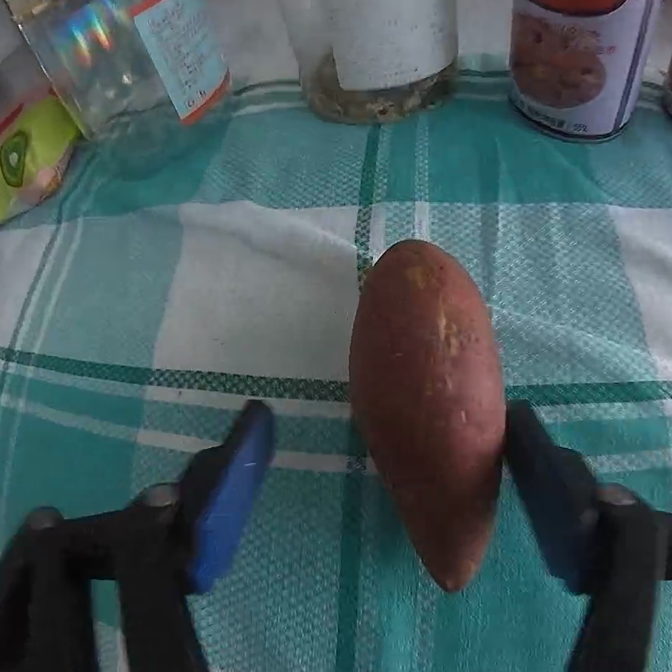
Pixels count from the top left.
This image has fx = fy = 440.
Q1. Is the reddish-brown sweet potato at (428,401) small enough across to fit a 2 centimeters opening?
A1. No.

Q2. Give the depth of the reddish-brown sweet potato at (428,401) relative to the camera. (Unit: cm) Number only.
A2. 9.0

